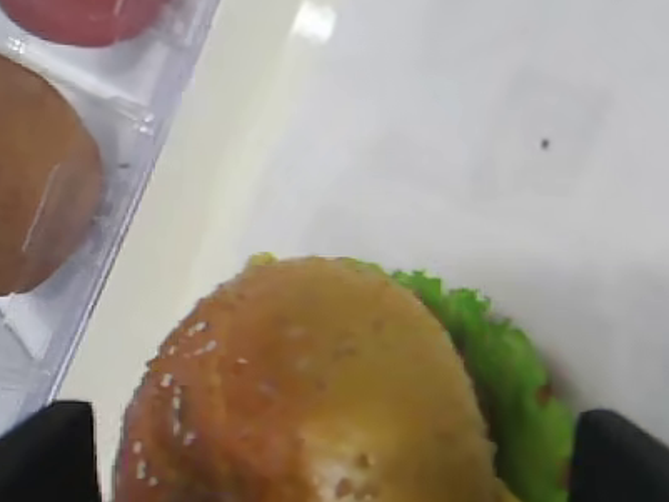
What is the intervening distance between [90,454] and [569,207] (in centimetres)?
11.5

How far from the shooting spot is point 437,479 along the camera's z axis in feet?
0.396

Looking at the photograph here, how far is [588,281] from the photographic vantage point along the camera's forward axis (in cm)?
17.4

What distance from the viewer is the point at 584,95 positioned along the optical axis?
0.604ft

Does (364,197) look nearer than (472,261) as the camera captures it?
No

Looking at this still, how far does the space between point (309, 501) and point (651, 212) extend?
95 millimetres

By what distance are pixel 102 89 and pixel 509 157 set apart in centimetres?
22.8

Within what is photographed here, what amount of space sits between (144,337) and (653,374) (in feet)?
0.617

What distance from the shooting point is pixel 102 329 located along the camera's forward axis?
312mm

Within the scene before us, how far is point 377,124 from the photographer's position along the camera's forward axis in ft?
0.764

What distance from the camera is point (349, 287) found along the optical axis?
0.457ft

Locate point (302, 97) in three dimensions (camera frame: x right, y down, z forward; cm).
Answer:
(-1.0, -4.9, 26.1)

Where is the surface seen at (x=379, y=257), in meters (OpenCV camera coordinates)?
(0.012, 0.002, 0.221)

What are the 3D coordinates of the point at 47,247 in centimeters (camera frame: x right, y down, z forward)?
(-11.4, -0.1, 32.8)

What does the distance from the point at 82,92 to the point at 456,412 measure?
0.944 feet

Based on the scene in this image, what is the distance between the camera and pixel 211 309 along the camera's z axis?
0.152 metres

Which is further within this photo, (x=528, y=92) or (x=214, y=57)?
(x=214, y=57)

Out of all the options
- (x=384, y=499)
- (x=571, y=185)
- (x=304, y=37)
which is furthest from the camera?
(x=304, y=37)

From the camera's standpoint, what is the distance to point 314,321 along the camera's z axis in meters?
0.134

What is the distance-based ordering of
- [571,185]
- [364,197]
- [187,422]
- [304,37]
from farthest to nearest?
[304,37] > [364,197] > [571,185] > [187,422]

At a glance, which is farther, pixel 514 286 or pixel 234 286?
pixel 514 286

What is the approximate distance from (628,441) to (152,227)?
206mm

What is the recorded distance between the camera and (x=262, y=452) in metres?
0.127
